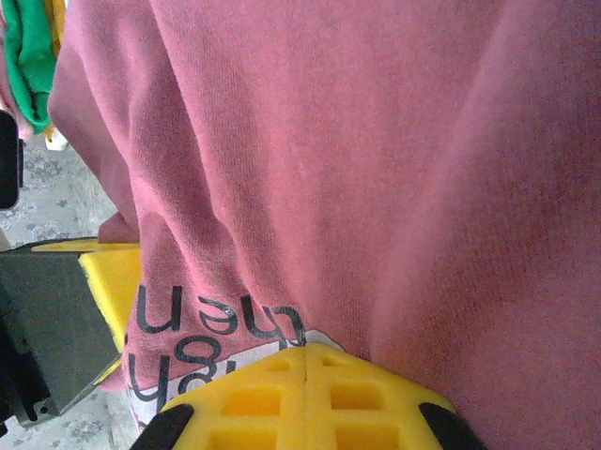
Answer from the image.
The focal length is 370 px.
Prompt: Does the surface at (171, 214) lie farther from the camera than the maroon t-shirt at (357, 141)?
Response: yes

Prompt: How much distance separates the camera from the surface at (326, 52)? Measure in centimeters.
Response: roughly 8.3 centimetres

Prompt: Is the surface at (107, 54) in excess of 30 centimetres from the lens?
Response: no

